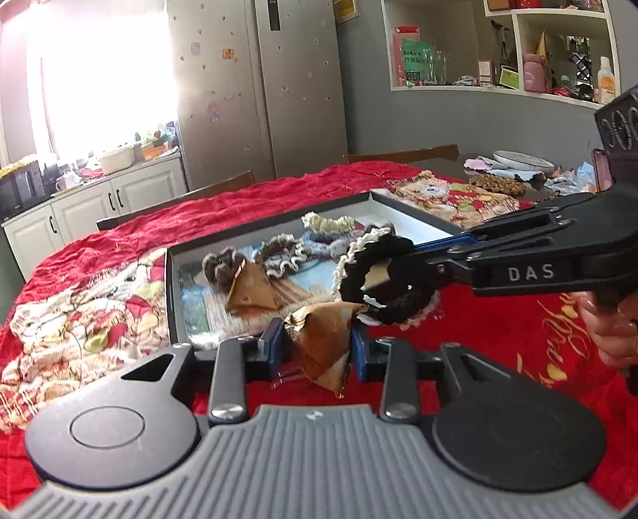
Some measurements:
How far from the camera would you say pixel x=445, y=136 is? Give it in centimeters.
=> Around 111.2 centimeters.
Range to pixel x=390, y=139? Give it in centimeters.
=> Somewhere near 140.7 centimeters.
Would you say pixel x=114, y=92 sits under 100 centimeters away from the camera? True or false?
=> False.
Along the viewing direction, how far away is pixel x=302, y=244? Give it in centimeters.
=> Depth: 34.7 centimeters.
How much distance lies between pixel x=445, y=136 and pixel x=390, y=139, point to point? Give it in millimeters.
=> roughly 351 millimeters
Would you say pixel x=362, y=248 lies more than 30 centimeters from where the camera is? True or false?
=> False.
